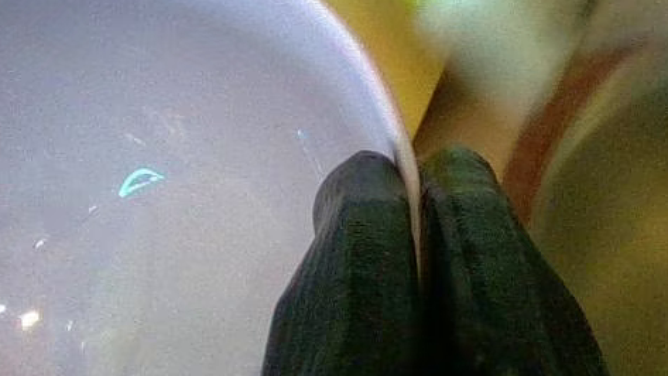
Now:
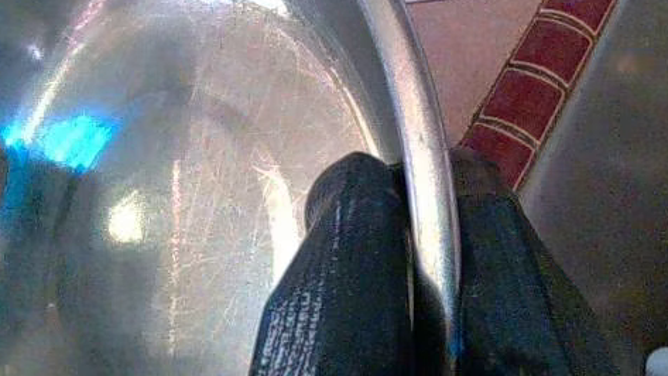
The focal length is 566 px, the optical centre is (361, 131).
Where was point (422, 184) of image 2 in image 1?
moved
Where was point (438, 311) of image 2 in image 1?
moved
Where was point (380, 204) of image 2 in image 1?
on the gripper
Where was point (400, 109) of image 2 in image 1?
moved
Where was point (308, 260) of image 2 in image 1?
on the gripper
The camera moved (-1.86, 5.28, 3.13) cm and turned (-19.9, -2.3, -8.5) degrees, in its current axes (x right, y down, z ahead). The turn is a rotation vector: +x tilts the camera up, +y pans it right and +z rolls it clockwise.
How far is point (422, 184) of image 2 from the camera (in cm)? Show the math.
Match in image 1: it moved, so can't triangulate
Depth ≈ 6.9 cm
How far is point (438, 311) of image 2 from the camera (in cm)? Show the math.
Match in image 1: it moved, so can't triangulate
Depth ≈ 6.6 cm
